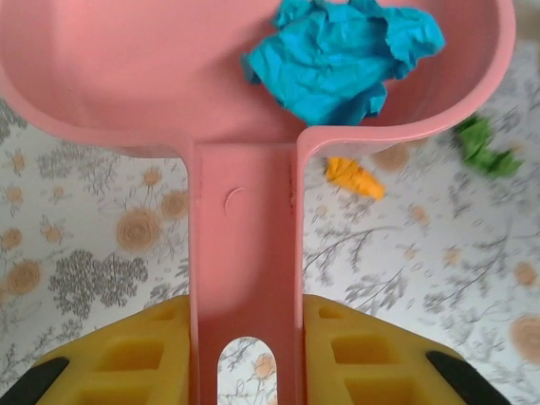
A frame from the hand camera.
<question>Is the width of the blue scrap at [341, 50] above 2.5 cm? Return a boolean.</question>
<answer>true</answer>
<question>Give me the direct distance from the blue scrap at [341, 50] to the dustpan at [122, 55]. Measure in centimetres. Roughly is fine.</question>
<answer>7</answer>
